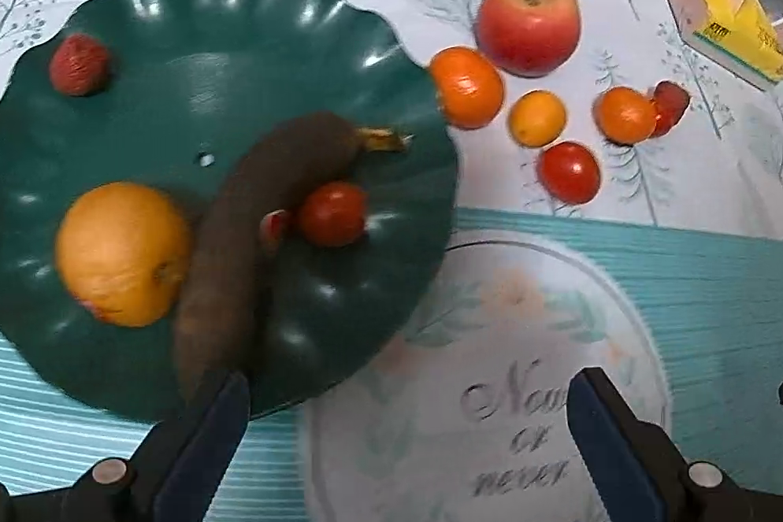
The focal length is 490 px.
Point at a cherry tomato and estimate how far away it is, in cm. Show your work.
Position in the image: (569, 173)
Endpoints: (554, 144), (584, 203)
Size in the image = sqrt((584 - 554)**2 + (203 - 144)**2) = 66 px
True size ~ 3.6 cm
Distance from the camera = focal length * true size / size in the image = 490 * 3.6 / 66 = 26.7 cm
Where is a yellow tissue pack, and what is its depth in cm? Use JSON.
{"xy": [721, 20], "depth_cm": 34.0}
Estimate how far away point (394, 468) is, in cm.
19.6
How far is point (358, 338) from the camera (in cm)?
18.8
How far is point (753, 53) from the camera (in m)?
0.36
